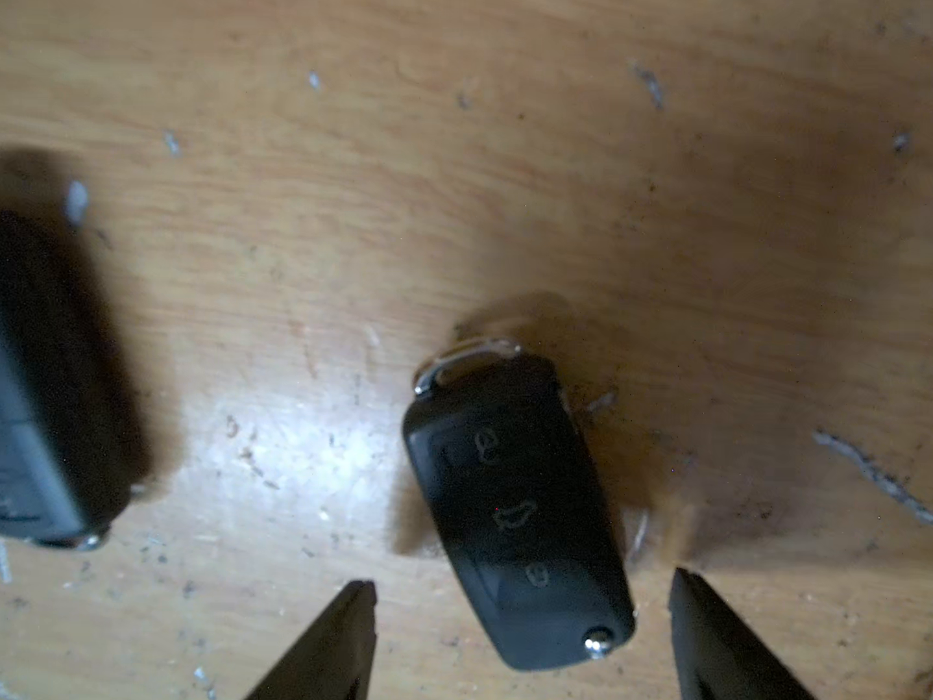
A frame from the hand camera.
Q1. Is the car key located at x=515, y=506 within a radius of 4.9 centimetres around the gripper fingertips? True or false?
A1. True

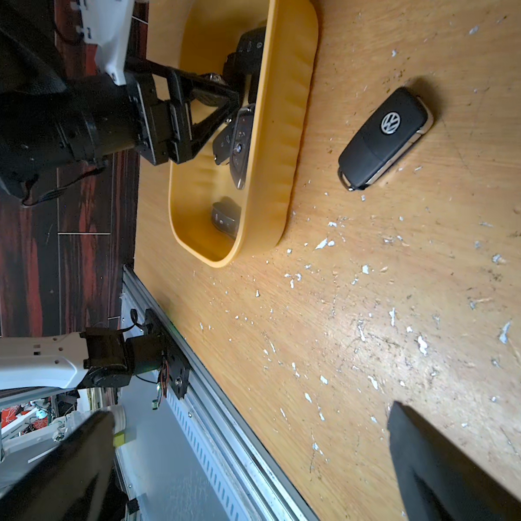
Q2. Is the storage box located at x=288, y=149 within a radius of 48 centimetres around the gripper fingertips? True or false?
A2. True

